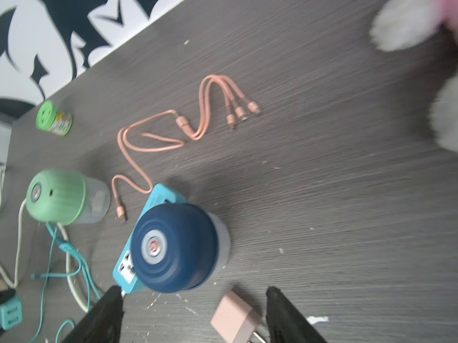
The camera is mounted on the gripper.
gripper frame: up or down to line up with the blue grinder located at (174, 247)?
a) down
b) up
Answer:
a)
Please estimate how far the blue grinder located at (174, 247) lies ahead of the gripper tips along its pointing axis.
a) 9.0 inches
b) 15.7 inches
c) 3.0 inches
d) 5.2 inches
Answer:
c)
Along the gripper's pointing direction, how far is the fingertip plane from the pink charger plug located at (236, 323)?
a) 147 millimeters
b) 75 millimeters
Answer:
b)
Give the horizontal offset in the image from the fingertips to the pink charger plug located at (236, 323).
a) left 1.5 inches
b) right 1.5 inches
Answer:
b)
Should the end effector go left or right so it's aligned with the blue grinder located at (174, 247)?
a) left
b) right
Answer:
a)
